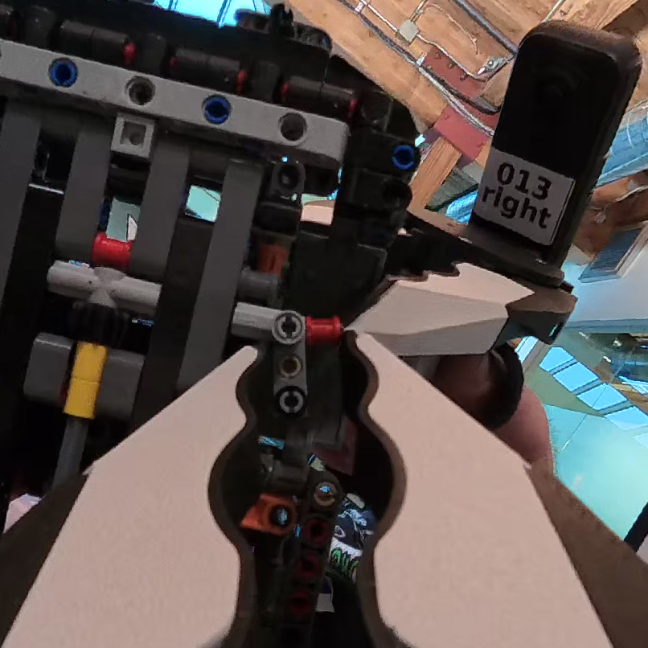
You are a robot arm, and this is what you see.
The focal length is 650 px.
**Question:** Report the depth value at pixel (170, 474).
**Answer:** 0.09 metres

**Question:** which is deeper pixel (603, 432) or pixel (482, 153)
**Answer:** pixel (482, 153)

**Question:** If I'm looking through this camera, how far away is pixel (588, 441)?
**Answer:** 3.26 metres

